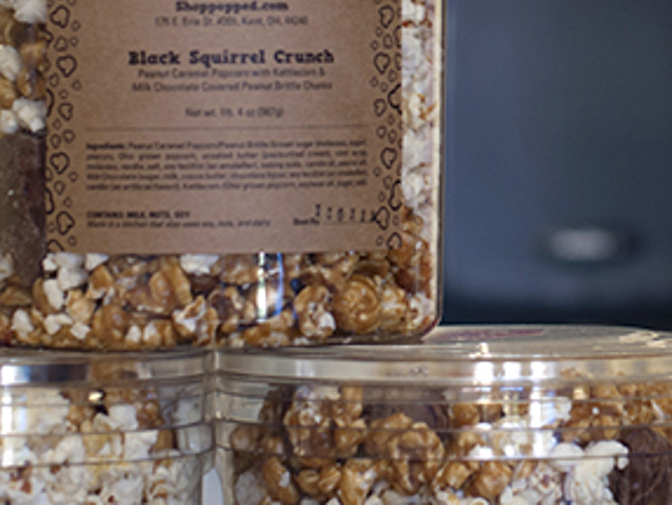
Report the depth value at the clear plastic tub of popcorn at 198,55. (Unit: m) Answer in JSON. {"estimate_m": 0.778}
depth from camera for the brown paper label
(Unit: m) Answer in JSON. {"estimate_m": 0.778}
